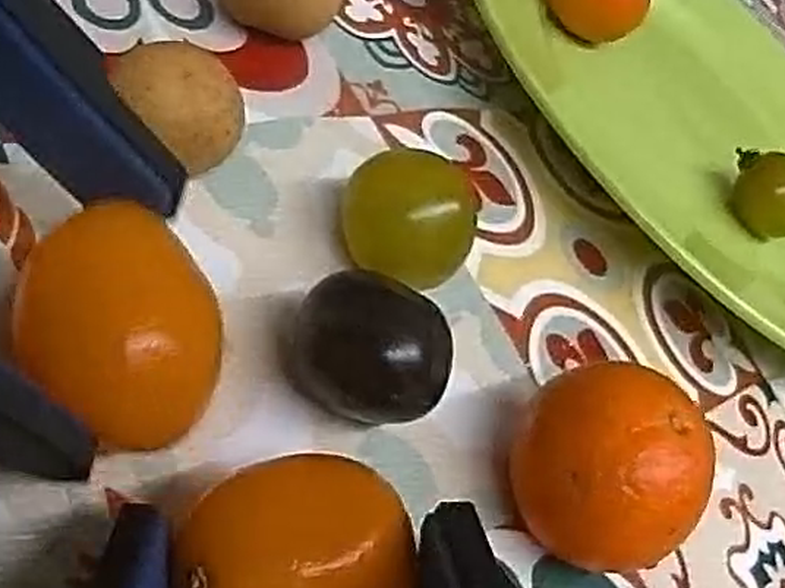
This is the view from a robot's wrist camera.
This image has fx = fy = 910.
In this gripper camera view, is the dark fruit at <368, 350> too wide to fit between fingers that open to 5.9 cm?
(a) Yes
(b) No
b
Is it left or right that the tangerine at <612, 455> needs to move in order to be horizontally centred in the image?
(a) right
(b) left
b
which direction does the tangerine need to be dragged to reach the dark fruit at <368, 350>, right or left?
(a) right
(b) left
b
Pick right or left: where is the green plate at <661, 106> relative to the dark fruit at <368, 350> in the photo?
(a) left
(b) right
b
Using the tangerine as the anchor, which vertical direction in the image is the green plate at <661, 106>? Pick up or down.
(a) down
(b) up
b
